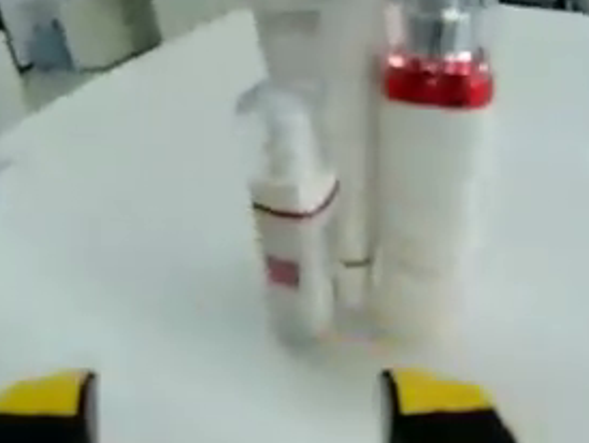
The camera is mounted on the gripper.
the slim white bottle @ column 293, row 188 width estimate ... 2.8 cm
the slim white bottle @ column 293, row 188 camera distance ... 15.4 cm
